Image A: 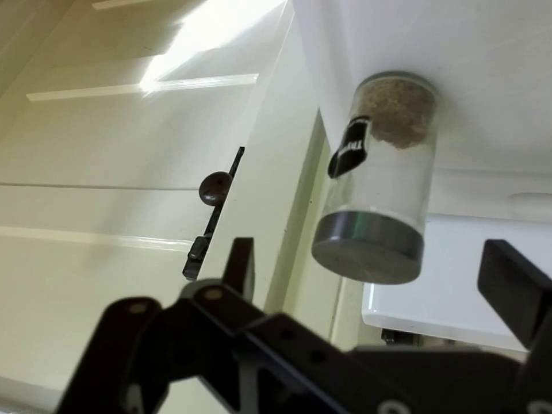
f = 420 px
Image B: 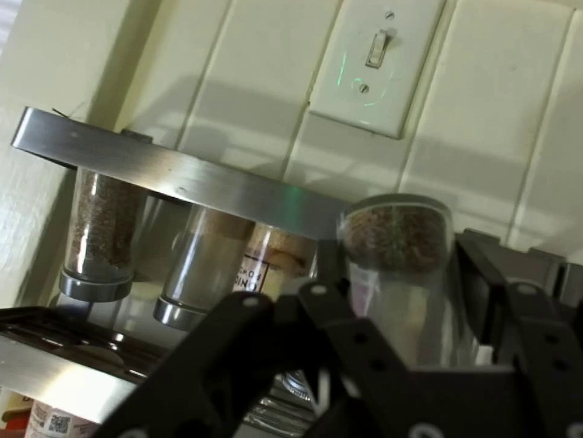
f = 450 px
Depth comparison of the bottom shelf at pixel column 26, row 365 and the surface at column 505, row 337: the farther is the bottom shelf at pixel column 26, row 365.
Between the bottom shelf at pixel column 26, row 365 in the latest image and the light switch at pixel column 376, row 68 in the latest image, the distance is twenty-nine centimetres.
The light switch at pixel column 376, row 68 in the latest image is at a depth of thirty-two centimetres.
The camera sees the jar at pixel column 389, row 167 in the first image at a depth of eighteen centimetres.
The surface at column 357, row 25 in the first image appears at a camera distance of nineteen centimetres.
